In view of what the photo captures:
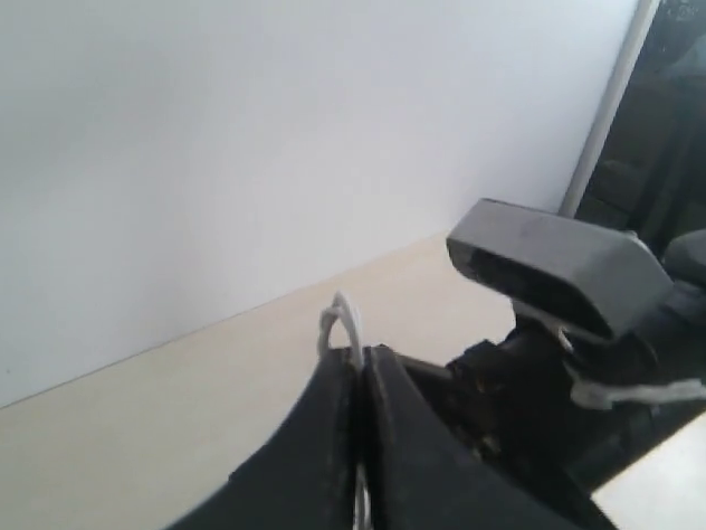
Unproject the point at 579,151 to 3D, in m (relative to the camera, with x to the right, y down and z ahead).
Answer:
(0.568, -0.285, 1.380)

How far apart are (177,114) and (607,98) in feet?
3.706

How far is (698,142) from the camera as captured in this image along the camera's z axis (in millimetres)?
2157

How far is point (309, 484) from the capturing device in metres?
0.070

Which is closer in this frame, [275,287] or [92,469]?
[92,469]

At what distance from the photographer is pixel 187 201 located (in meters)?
0.615

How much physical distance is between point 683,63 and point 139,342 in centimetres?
264.6

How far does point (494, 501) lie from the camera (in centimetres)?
6.5

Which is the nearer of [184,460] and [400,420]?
[400,420]

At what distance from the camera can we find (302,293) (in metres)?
0.834

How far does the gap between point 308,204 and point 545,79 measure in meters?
0.613

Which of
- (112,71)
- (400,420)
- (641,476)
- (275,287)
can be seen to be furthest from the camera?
(275,287)

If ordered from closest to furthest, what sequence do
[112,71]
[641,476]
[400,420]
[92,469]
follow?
[400,420] → [112,71] → [92,469] → [641,476]

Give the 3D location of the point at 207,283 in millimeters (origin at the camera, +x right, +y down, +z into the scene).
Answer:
(-184, 23, 696)

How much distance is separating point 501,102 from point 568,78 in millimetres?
249

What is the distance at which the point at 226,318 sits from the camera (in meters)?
0.754

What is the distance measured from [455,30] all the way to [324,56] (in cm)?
25.8

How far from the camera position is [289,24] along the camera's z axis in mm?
597

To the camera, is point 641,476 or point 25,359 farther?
point 641,476

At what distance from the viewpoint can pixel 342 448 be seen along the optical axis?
8.1cm

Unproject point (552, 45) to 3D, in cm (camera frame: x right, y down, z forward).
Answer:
(37.6, -41.5, 103.1)

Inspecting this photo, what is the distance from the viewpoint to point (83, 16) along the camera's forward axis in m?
0.451

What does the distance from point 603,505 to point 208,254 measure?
52.2 cm
